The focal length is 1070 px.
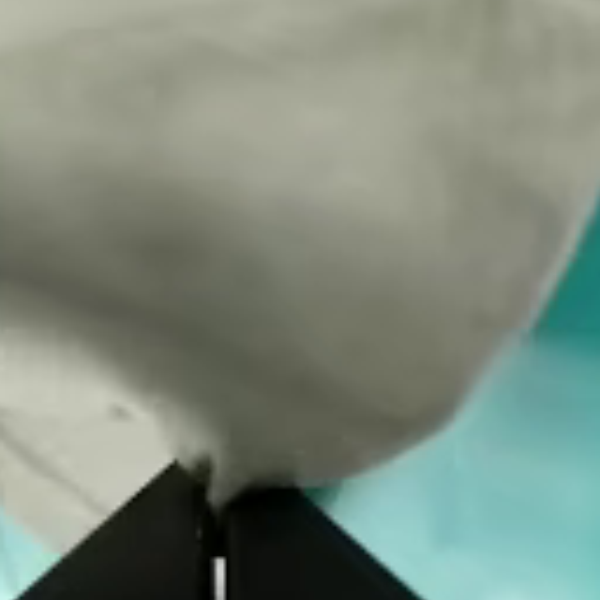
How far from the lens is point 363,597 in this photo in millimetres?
117

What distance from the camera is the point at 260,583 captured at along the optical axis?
12.2cm

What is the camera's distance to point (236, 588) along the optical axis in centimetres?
12.1

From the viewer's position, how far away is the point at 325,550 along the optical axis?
0.13 m
